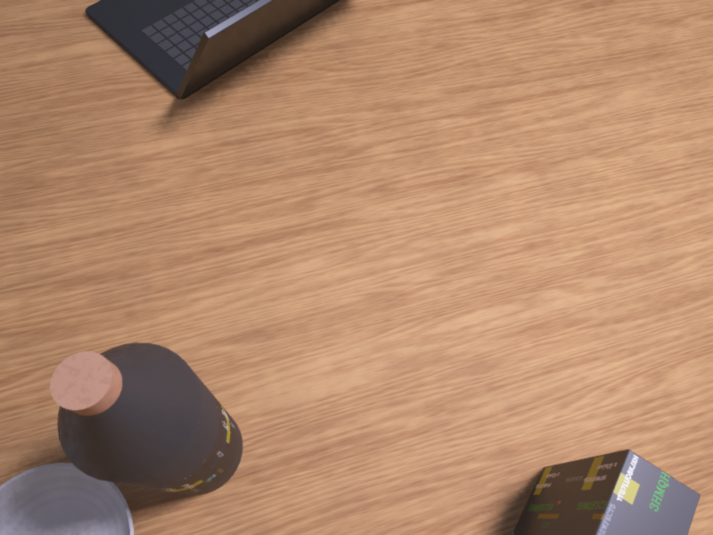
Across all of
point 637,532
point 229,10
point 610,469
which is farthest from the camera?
point 229,10

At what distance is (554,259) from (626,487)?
334 mm

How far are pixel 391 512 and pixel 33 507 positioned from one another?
349mm

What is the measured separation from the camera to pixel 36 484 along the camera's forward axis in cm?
50.6

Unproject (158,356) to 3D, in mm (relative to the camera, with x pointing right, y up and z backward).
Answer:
(-127, -57, -337)

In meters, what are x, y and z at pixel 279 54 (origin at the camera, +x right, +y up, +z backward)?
(-0.116, 0.320, -0.793)

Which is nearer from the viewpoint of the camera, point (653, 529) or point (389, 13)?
point (653, 529)

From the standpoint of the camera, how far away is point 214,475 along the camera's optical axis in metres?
0.463

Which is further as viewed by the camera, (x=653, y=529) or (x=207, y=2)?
(x=207, y=2)

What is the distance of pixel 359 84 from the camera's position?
780 millimetres

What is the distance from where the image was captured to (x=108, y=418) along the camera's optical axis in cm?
28.6

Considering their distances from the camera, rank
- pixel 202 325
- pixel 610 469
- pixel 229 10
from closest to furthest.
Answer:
pixel 610 469 → pixel 202 325 → pixel 229 10

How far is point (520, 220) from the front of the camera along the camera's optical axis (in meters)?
0.698

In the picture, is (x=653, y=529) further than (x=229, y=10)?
No

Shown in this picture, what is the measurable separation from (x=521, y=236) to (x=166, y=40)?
58.0 centimetres

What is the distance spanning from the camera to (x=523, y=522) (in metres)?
0.524

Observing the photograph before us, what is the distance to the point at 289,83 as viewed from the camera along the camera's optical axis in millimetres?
770

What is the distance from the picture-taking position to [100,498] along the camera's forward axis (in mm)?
511

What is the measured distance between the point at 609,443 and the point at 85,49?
0.869 m

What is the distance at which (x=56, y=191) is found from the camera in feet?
2.184

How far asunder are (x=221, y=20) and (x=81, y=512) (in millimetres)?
678

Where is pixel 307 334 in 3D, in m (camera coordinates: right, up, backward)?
(-0.057, -0.078, -0.610)

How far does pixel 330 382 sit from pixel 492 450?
0.190 meters
